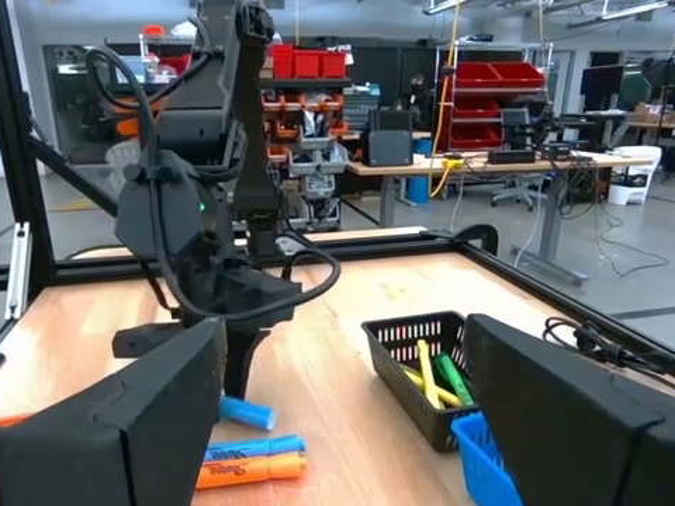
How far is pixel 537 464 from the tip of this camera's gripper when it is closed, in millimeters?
47

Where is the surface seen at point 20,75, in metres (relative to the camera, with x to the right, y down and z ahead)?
(-0.452, -0.254, 0.605)

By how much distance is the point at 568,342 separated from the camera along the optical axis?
556 millimetres

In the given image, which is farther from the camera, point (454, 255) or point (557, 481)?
point (454, 255)

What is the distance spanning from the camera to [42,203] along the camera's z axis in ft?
2.173

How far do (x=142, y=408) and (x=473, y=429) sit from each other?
0.321 meters

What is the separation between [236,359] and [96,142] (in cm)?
509.7

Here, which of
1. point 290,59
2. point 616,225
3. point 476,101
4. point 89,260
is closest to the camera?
point 89,260

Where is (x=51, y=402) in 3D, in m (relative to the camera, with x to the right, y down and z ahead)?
(-0.281, 0.147, 0.419)

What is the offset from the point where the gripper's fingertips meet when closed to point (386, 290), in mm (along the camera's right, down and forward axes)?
(71, 38, 591)

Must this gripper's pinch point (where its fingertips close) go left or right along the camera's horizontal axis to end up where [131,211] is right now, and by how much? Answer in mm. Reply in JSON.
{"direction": "left", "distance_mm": 151}

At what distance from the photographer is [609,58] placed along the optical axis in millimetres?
5306

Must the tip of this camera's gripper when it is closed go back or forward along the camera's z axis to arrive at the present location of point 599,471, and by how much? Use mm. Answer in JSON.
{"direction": "back", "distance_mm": 42}

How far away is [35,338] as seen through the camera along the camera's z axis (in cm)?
53.1

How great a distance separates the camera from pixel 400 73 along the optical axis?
489.4 centimetres

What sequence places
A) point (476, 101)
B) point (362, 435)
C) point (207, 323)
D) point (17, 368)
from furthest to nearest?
point (476, 101)
point (17, 368)
point (362, 435)
point (207, 323)

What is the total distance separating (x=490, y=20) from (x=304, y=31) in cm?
205.9

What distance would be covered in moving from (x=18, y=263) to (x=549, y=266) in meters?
3.118

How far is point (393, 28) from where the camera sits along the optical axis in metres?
4.962

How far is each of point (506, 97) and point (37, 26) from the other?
479.8 cm

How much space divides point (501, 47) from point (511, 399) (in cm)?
573.5

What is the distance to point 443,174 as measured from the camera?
2523 millimetres

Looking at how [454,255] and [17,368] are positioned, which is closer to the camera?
[17,368]

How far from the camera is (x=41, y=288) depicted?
666mm

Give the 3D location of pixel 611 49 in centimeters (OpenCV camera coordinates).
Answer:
(301.5, -225.4, 528.6)

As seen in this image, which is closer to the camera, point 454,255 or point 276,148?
point 454,255

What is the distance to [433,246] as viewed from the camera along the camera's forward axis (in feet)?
2.860
